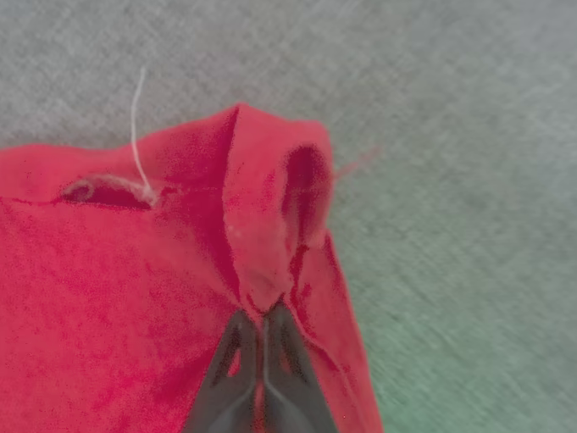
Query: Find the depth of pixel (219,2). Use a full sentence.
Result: The camera is separated from pixel (219,2) by 11.2 cm.
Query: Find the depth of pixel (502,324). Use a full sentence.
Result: The camera is separated from pixel (502,324) by 12.1 cm.
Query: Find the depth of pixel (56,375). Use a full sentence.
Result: The camera is separated from pixel (56,375) by 10.3 cm.
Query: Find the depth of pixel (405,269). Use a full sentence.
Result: The camera is separated from pixel (405,269) by 11.7 cm.
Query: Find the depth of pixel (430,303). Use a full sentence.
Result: The camera is separated from pixel (430,303) by 11.8 cm.
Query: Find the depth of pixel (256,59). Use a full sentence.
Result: The camera is separated from pixel (256,59) by 11.3 cm.
